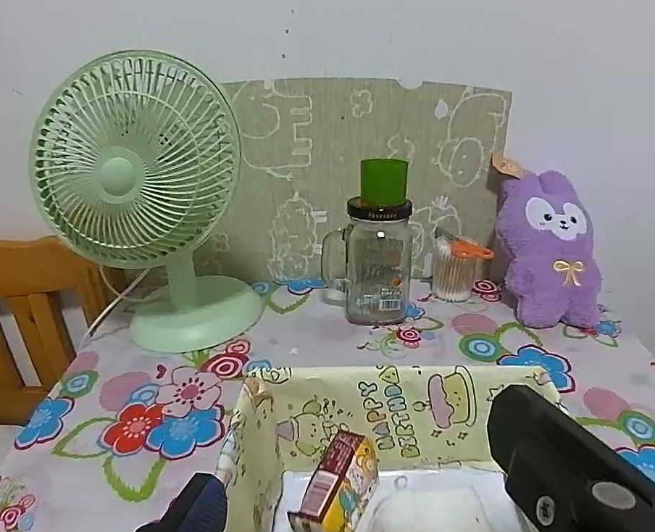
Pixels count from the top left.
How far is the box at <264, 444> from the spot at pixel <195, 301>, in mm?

306 mm

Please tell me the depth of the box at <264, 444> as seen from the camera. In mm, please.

254 mm

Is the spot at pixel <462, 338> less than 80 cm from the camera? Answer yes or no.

Yes

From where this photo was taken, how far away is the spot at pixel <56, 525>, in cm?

25.2 cm

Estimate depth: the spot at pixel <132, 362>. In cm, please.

45.5 cm

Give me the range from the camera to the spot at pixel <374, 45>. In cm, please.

52.6 cm

